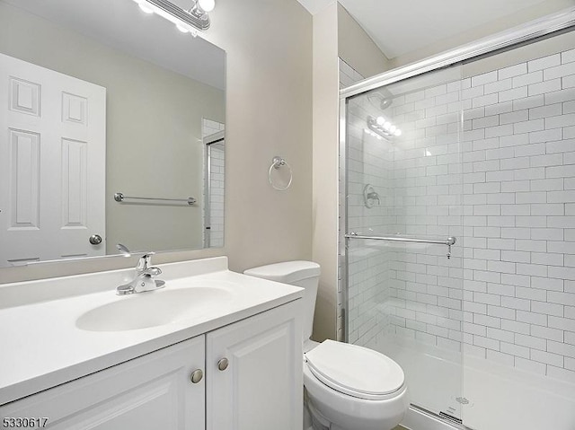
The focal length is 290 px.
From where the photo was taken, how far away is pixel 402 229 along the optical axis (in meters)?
1.87

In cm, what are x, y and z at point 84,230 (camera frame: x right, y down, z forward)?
(-73, 5, 102)

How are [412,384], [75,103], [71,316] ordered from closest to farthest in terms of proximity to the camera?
1. [71,316]
2. [75,103]
3. [412,384]

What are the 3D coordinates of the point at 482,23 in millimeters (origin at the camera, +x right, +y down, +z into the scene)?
(1482, -1458, 2176)

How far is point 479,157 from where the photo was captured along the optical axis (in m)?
2.22

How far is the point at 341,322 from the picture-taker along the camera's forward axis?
1.92m

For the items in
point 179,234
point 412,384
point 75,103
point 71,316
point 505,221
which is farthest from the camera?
point 505,221

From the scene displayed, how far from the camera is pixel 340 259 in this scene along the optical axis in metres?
1.92

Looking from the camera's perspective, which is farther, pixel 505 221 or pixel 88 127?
pixel 505 221

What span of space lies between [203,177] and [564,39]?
2.50 meters

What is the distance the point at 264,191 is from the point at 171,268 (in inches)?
27.0

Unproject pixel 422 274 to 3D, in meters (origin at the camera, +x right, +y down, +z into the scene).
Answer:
(0.88, 0.39, 1.86)

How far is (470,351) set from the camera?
2172mm

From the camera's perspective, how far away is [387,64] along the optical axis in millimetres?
2676

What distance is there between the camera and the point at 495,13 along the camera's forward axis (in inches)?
81.0

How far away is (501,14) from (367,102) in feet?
4.10

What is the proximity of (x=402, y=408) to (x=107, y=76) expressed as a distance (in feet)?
5.70

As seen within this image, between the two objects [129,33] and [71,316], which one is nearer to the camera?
[71,316]

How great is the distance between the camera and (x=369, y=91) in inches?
73.3

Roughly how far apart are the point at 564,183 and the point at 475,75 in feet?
3.33

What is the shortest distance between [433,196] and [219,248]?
4.21ft

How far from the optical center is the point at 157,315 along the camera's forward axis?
1.04 m

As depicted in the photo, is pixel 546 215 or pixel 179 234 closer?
pixel 179 234
